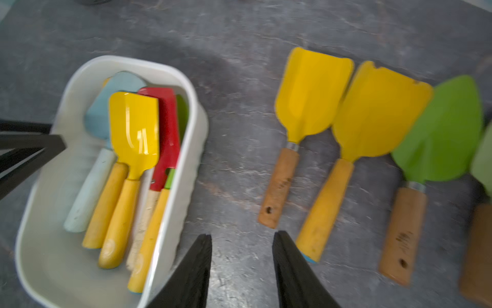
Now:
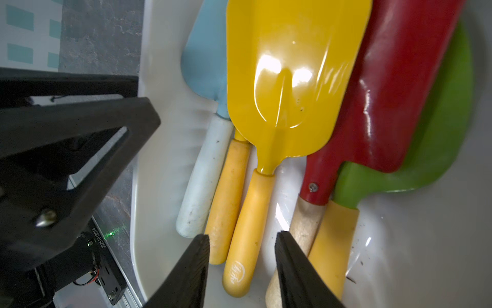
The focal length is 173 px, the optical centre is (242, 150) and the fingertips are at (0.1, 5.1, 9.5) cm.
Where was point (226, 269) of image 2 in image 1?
[102, 249]
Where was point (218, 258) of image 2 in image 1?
[96, 242]
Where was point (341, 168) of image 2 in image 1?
[168, 172]
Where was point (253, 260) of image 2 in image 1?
[122, 236]
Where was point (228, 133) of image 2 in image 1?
[112, 157]
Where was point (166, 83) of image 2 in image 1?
[71, 129]
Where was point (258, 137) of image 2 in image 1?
[130, 159]
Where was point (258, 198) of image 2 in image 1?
[128, 194]
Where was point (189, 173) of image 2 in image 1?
[80, 186]
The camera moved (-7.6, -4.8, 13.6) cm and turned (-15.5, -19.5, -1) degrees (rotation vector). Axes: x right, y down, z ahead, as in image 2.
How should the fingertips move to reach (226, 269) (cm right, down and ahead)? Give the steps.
Same point in image 1: (102, 249)
Lens distortion: small
With the camera's turn undone = (102, 249) rotated by (15.5, 19.5, 1) degrees = (188, 182)
Parallax in y = 182 - 269 = -87 px
Pixels from centre = 182 - 150 = 32 px
Depth = (focal length × move down - pixels from centre × move ahead) / parallax = (173 × (-4.8) - 32 × 13.6) / (-87) = (-830.4 - 435.2) / (-87) = -1265.6 / (-87) = 14.5 cm
Right of the camera ≈ -1.3 cm
Down from the camera ≈ 9.3 cm
From the fingertips = (right, down, depth) - fingertips = (-1.3, 9.3, 14.5) - (0.1, 5.1, 9.5) = (-1.4, 4.2, 5.0) cm
Between the fingers? no
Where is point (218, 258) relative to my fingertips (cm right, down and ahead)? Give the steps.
Same point in image 1: (96, 242)
Lens distortion: small
With the camera's turn undone = (96, 242) rotated by (15.5, 19.5, 1) degrees = (183, 176)
Parallax in y = 176 - 258 = -82 px
Pixels from centre = 176 - 150 = 26 px
Depth = (focal length × move down - pixels from centre × move ahead) / parallax = (173 × (-4.8) - 26 × 13.6) / (-82) = (-830.4 - 353.6) / (-82) = -1184 / (-82) = 14.4 cm
Right of the camera ≈ -2.0 cm
Down from the camera ≈ 8.4 cm
From the fingertips = (right, down, depth) - fingertips = (-2.0, 8.4, 14.4) - (0.1, 5.1, 9.5) = (-2.1, 3.3, 4.9) cm
Between the fingers? no
